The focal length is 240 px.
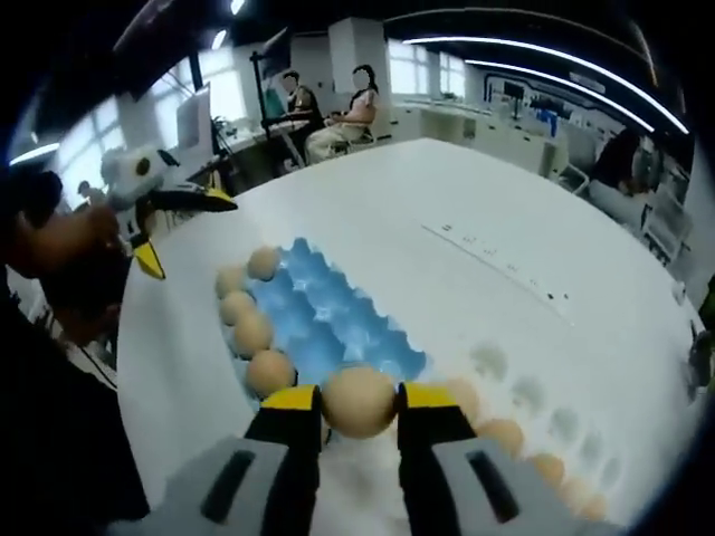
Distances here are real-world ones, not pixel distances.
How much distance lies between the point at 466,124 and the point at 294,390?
378.9cm

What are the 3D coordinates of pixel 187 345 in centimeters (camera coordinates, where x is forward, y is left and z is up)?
(23.4, 22.5, -9.2)

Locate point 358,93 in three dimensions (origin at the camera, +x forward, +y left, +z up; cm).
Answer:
(174.9, 2.0, 174.8)

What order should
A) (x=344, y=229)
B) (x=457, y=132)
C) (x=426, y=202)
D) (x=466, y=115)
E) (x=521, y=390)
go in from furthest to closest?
1. (x=457, y=132)
2. (x=466, y=115)
3. (x=426, y=202)
4. (x=344, y=229)
5. (x=521, y=390)

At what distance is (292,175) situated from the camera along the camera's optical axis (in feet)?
2.009

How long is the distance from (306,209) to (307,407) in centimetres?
42.0

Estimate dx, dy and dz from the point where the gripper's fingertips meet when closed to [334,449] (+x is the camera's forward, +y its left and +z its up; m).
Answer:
(0.005, 0.030, -0.069)

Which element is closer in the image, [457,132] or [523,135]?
[523,135]

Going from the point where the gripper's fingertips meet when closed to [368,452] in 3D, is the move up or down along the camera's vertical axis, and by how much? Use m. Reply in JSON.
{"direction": "down", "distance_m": 0.070}

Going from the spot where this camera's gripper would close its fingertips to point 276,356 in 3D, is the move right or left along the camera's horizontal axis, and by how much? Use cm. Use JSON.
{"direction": "left", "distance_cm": 7.9}

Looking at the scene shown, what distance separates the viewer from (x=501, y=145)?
1.820m

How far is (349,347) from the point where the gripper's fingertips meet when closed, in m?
0.066

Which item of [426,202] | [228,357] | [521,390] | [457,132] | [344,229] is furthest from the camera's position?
[457,132]

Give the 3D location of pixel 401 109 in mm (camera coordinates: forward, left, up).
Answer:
(2567, -562, 2246)

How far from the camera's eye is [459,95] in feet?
13.253

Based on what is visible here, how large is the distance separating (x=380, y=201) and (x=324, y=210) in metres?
0.110

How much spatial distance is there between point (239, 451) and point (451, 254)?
1.083ft

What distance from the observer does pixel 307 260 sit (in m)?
0.294

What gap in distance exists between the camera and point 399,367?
0.192 meters

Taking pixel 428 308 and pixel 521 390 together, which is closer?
pixel 521 390

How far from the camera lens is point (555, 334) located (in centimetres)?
20.5

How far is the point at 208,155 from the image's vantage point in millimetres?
507

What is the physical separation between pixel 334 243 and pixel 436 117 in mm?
3133

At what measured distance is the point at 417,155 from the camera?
0.669 meters

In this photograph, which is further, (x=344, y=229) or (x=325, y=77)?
(x=325, y=77)

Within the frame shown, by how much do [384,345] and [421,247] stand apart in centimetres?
17.9

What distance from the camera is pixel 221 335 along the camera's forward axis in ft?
0.806
